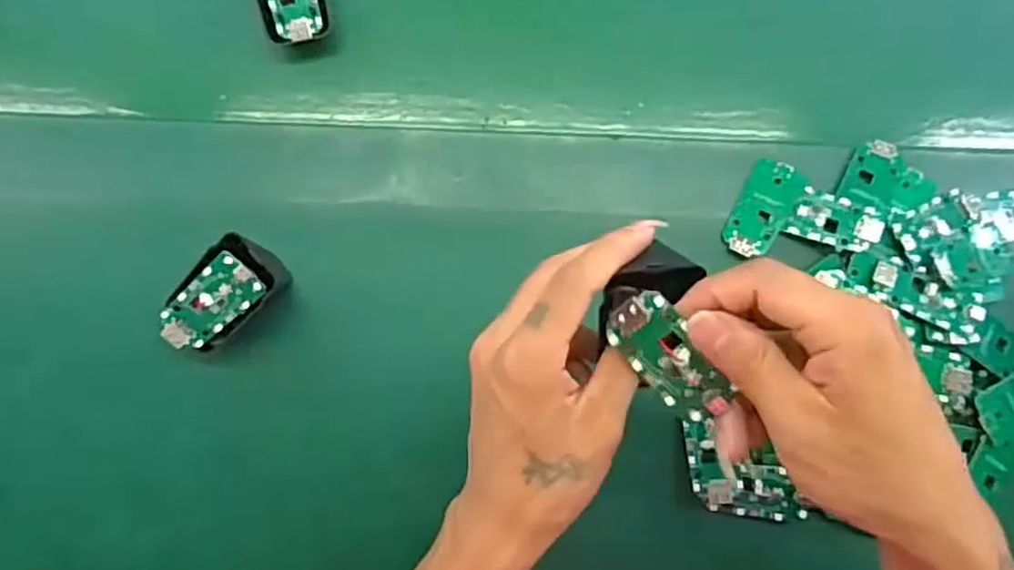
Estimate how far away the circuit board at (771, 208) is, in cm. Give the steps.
Endpoints: (791, 165), (730, 251)
Real size ~ 6.5 cm
Apparent size = sqrt((791 - 730)**2 + (251 - 165)**2) = 105 px
Focal length ~ 720 px
Distance = focal length * real size / apparent size = 720 * 6.5 / 105 = 44.6 cm
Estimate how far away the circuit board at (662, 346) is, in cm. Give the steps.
Endpoints: (615, 288), (724, 409)
Real size ~ 6.9 cm
Apparent size = sqrt((724 - 615)**2 + (409 - 288)**2) = 163 px
Distance = focal length * real size / apparent size = 720 * 6.9 / 163 = 30.5 cm
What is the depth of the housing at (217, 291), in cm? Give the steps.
Endpoints: (163, 339), (268, 250)
Real size ~ 8.0 cm
Apparent size = sqrt((268 - 163)**2 + (339 - 250)**2) = 138 px
Distance = focal length * real size / apparent size = 720 * 8.0 / 138 = 41.7 cm
